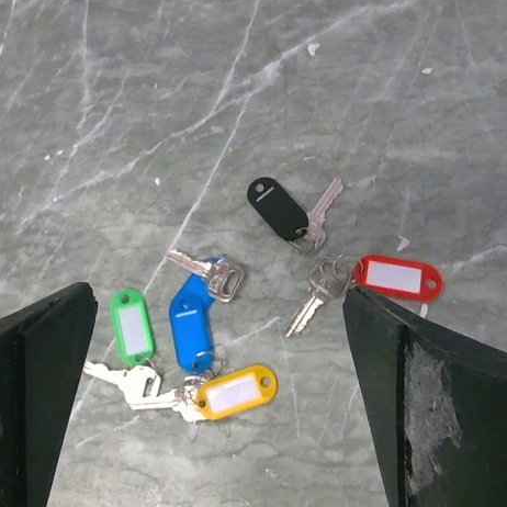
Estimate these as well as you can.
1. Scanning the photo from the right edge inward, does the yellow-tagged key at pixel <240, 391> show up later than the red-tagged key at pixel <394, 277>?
yes
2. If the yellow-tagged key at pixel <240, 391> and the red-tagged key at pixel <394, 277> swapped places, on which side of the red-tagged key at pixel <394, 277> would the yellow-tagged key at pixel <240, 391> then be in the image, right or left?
right
